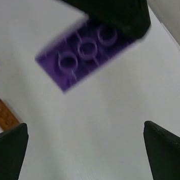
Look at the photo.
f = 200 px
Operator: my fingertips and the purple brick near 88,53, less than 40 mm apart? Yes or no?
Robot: No
